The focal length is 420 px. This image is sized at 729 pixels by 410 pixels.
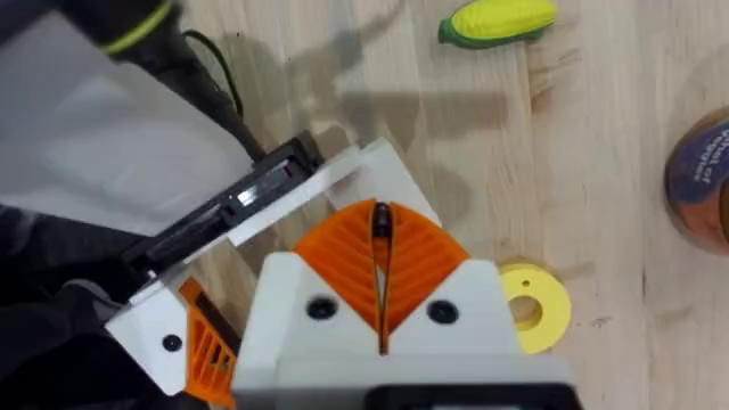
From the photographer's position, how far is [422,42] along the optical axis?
1.157 feet

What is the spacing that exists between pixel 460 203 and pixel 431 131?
72 millimetres

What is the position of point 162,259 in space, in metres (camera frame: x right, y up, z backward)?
(-0.097, -0.028, -0.195)

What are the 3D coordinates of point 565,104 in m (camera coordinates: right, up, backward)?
(0.171, 0.082, -0.362)

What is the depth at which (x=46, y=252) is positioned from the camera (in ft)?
3.746

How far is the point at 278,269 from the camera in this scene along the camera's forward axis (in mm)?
150

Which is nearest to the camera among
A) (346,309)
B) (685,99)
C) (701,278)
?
(346,309)

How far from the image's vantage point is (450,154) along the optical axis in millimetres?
373

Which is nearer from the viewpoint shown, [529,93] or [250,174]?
[250,174]

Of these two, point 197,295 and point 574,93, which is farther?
point 574,93

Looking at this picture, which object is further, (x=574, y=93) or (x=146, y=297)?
(x=574, y=93)

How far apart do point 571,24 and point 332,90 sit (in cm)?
20.8

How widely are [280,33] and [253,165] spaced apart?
212mm

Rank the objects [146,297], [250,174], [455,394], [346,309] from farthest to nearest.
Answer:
[146,297]
[250,174]
[346,309]
[455,394]

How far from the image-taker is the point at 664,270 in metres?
0.393

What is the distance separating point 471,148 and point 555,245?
0.403 feet

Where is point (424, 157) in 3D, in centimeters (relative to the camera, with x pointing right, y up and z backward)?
(4.9, 3.7, -37.4)

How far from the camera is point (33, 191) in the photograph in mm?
123

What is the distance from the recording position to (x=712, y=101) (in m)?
0.359

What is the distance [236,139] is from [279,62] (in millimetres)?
197

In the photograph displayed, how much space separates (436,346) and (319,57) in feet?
0.977

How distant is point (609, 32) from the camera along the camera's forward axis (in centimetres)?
34.9

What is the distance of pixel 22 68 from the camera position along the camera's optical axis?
3.68 inches
